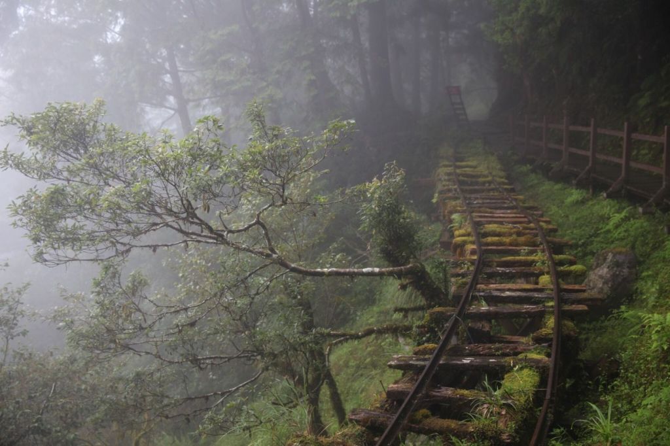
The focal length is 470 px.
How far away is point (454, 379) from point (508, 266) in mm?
2817

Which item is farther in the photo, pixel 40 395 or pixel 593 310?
pixel 40 395

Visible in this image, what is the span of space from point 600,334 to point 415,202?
11092 millimetres

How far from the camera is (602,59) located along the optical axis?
1419 centimetres

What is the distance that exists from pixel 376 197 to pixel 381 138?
46.8 feet

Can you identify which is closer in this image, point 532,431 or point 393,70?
point 532,431

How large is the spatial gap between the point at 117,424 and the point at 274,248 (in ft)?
18.8

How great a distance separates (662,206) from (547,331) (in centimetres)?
451

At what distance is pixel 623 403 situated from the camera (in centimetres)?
443

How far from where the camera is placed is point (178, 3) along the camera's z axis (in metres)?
25.2

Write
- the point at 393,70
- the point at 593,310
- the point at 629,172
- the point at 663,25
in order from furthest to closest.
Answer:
the point at 393,70
the point at 663,25
the point at 629,172
the point at 593,310

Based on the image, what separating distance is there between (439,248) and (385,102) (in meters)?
14.5

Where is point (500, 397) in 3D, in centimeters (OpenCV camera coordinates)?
(147, 156, 415)

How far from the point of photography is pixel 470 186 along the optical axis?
1281 cm

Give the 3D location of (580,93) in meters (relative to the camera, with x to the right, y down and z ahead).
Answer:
(8.33, -4.42, 15.85)

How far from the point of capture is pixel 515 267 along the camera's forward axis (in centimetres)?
722

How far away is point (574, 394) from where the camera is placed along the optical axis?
491 centimetres

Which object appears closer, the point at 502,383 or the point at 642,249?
the point at 502,383

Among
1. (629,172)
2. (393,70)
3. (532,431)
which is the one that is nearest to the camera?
(532,431)

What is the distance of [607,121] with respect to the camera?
13656mm

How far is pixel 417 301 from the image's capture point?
8.99 meters

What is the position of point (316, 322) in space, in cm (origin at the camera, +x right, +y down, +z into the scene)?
(-51, 274, 1280)

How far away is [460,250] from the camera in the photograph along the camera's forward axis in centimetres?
827
